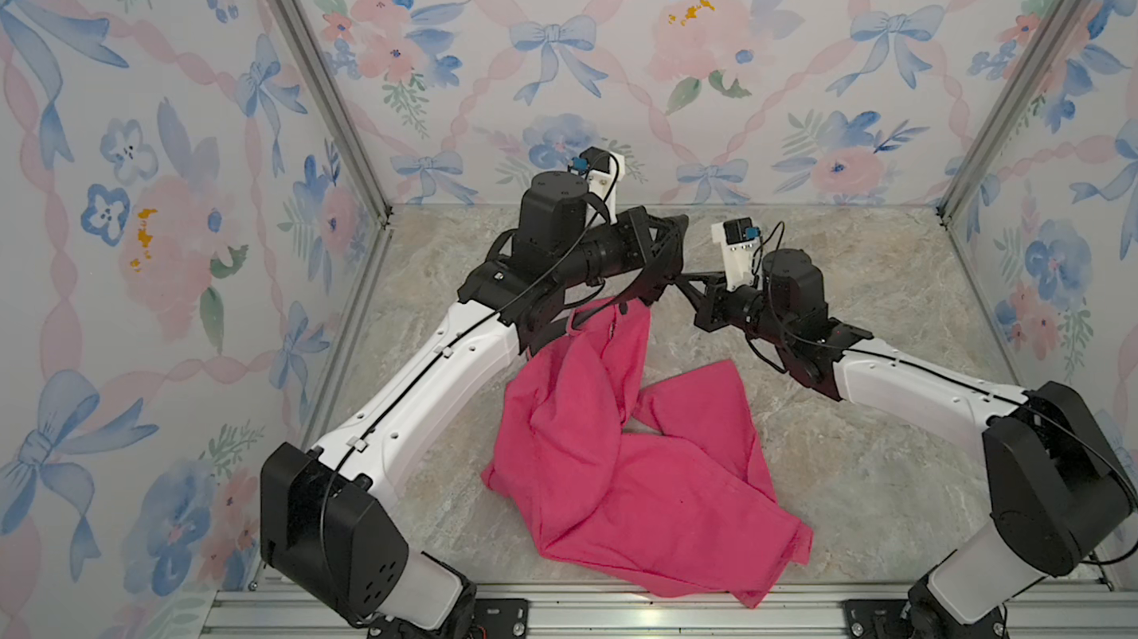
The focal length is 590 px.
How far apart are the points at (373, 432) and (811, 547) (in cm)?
62.6
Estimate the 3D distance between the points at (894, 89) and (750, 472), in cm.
70.6
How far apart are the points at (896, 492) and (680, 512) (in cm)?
32.1
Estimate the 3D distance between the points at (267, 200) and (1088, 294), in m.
1.25
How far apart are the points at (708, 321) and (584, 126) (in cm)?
51.7
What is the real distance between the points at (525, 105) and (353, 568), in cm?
83.9
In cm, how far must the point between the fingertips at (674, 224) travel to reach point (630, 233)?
10.7
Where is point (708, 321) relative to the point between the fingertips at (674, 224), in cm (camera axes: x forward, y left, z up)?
3.2, -4.6, -12.3
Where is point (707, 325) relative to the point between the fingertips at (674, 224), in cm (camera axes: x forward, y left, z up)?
3.1, -4.5, -12.8
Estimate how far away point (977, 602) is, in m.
0.60
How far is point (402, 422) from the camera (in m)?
0.46
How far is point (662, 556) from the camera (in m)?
0.81
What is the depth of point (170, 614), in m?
0.71
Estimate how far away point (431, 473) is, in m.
0.89
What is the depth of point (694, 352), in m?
1.02
